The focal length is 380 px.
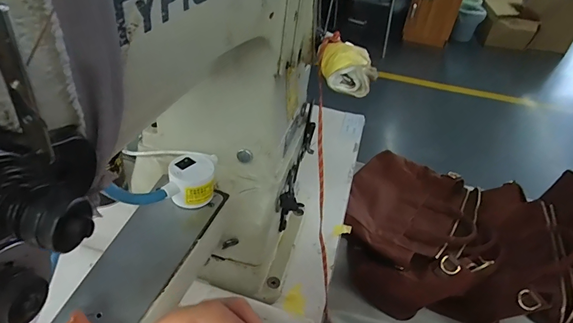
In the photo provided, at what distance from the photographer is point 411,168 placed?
2.896ft

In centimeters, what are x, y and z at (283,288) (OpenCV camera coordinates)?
(-0.3, 15.0, 44.7)

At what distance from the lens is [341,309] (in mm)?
668

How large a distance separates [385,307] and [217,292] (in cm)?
37.4

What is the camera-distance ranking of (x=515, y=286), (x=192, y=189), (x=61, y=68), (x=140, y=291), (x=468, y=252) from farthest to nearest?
(x=468, y=252)
(x=515, y=286)
(x=192, y=189)
(x=140, y=291)
(x=61, y=68)

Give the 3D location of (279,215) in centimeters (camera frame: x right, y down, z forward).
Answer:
(-0.9, 6.4, 44.7)

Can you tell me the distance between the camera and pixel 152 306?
0.248 meters

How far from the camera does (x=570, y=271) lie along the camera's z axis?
0.609 metres

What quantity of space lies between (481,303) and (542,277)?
4.44 inches

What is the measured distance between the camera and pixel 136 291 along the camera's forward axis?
0.252m

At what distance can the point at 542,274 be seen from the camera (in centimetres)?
62.8

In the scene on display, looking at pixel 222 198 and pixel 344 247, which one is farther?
pixel 344 247

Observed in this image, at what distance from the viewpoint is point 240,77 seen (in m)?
0.302

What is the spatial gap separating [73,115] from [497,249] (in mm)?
734

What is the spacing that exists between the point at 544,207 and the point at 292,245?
53.8cm

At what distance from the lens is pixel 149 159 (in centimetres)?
36.7

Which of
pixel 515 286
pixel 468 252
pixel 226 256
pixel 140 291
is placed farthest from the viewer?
pixel 468 252

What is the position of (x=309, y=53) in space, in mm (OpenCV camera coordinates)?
(20, -92, 326)

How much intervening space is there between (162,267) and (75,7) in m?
0.206

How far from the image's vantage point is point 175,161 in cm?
31.4

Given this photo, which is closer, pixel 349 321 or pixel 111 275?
pixel 111 275

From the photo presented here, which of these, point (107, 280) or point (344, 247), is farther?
point (344, 247)

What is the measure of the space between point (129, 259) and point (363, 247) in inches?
21.74
